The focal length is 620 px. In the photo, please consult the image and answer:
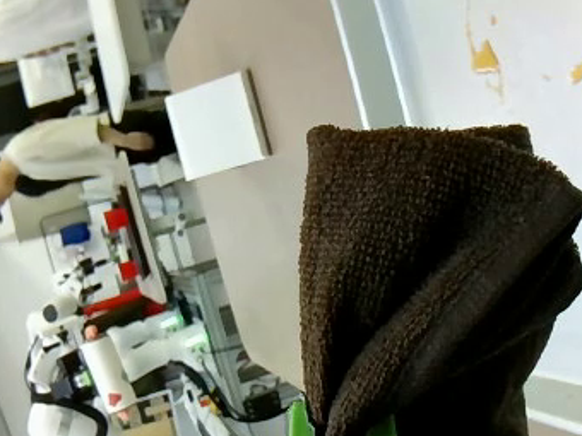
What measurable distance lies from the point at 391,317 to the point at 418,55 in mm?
309

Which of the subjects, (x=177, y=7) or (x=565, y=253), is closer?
(x=565, y=253)

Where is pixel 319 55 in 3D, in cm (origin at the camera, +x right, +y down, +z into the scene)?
(2.4, -14.4, 54.1)

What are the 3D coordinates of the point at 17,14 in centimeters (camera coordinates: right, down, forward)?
(-158.5, -119.2, 326.6)

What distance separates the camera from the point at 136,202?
2.33 m

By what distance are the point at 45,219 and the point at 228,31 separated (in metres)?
5.10

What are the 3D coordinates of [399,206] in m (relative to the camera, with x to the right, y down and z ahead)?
(0.021, -0.002, 0.122)

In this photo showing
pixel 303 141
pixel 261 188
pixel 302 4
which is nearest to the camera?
pixel 302 4

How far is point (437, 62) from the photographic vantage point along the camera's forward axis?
38.0 centimetres

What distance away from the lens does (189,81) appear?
102.6 centimetres

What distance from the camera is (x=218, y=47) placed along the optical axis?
0.82m

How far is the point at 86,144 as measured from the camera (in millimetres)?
2447

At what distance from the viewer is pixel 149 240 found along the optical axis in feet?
7.70

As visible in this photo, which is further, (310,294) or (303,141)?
(303,141)

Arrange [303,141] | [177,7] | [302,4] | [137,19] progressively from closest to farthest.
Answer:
[302,4], [303,141], [137,19], [177,7]

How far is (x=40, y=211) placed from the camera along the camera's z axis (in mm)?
5364

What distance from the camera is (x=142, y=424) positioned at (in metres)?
3.10

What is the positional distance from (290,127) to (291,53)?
0.278ft

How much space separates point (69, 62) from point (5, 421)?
3.21m

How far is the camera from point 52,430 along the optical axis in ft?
3.48

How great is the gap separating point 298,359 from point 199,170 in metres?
0.30

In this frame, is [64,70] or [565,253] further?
[64,70]

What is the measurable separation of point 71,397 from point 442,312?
1047mm
